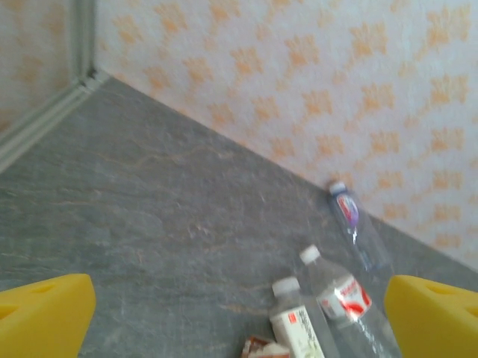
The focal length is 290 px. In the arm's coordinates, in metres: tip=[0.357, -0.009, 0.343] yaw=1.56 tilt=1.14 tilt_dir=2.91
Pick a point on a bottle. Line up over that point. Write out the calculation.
Bottle: pixel (301, 330)
Going straight down, the gripper lands: below the image
Offset right in the image ≈ 0.216 m
Offset up in the image ≈ 0.043 m
Image right, in the arm's axes = (cos(yaw), sin(yaw)) = (cos(1.56), sin(1.56)) = (0.011, 1.000)
Image up, in the arm's axes = (-sin(yaw), cos(yaw)) = (-1.000, 0.011)
Move = offset right × image right + offset up × image up = 0.216 × (0.011, 1.000) + 0.043 × (-1.000, 0.011) = (-0.041, 0.216) m
New position = tip + move = (0.357, -0.009) + (-0.041, 0.216) = (0.316, 0.207) m
Distance to move = √((-0.041)² + 0.216²) = 0.220 m
Lined up before moving (within 0.02 m)? 0.220 ≥ 0.02, so no
